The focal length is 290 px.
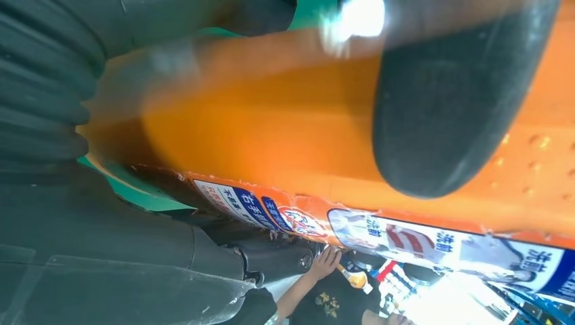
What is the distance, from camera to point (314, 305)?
3.779 ft

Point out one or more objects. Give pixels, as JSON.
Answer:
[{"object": "orange wall", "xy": [257, 122]}]

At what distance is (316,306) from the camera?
1149 millimetres

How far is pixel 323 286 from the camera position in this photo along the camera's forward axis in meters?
1.193
